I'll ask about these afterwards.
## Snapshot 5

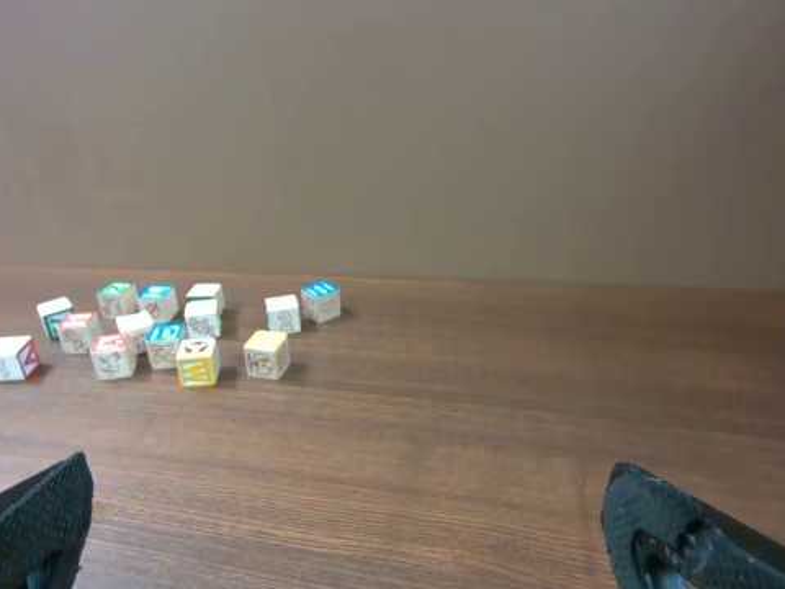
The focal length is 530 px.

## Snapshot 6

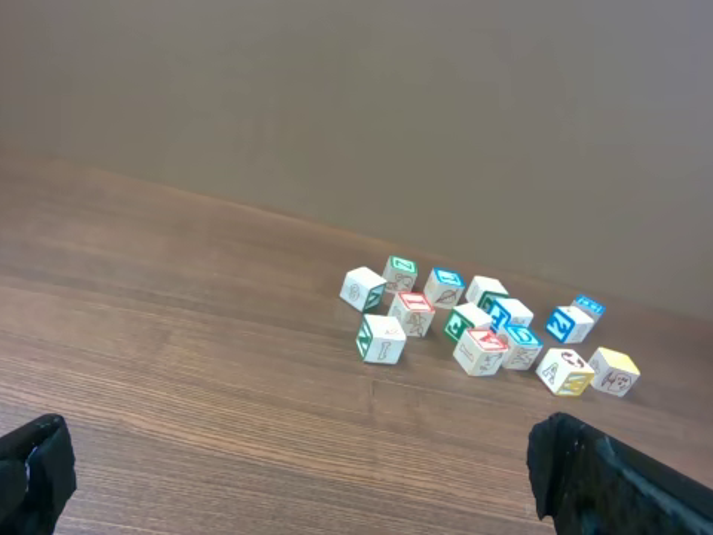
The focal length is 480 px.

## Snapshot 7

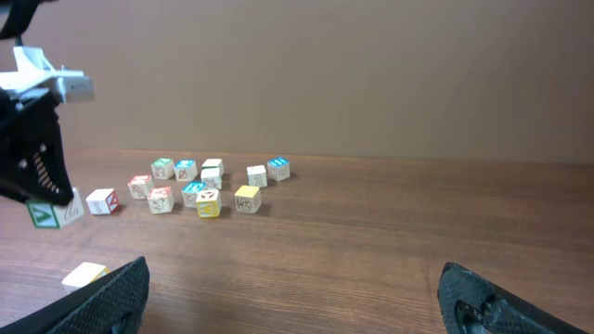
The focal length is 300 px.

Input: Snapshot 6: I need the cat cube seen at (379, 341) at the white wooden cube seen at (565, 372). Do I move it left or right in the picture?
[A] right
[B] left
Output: A
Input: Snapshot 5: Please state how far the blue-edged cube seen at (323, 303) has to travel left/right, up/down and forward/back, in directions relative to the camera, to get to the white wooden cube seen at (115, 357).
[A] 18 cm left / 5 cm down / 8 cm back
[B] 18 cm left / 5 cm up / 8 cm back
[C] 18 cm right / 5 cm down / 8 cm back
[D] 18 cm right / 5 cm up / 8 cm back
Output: A
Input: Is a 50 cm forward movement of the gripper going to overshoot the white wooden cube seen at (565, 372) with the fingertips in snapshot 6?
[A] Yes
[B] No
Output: A
